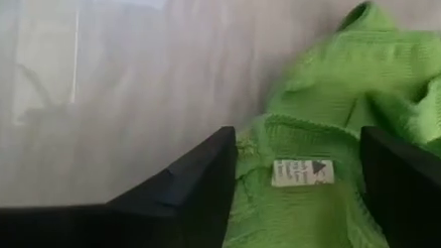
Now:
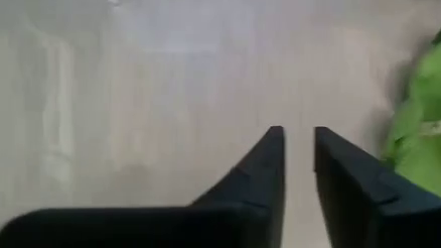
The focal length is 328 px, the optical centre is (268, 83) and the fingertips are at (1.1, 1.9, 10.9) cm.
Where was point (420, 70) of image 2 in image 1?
[296, 70]
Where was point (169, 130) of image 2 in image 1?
out of view
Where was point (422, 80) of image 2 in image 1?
[294, 89]
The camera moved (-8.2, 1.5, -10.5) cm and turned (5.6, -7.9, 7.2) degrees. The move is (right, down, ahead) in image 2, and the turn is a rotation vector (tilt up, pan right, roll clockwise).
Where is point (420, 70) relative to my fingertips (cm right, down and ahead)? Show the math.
Same point in image 1: (296, 70)
Lens distortion: small
With the camera's turn undone = (296, 70) rotated by (-5.6, 7.9, -7.2) degrees = (342, 96)
Disparity in x = 342 − 420 = -78 px
Pixels from centre = 342 − 268 = 74 px
Depth = (focal length × move right − pixels from centre × move ahead) / disparity = (328 × (-8.2) − 74 × (-10.5)) / (-78) = (-2689.6 − (-777)) / (-78) = -1912.6 / (-78) = 24.5 cm
Right of the camera = (x − centre x) × depth / focal length = (420 − 268) × 24.5 / 328 = 11.4 cm
Down from the camera = (y − centre y) × depth / focal length = (70 − 83) × 24.5 / 328 = -1.0 cm
From the fingertips = (right, down, depth) − fingertips = (11.4, -1.0, 24.5) − (1.1, 1.9, 10.9) = (10.3, -2.9, 13.6) cm
Between the fingers? no
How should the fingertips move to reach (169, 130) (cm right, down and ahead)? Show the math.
Same point in image 1: out of view, so can't triangulate
Depth by eye ≈ 18.7 cm
Right of the camera = (x − centre x) × depth / focal length = (169 − 268) × 18.7 / 328 = -5.6 cm
Down from the camera = (y − centre y) × depth / focal length = (130 − 83) × 18.7 / 328 = 2.7 cm
From the fingertips = (right, down, depth) − fingertips = (-5.6, 2.7, 18.7) − (1.1, 1.9, 10.9) = (-6.7, 0.8, 7.8) cm
Between the fingers? no
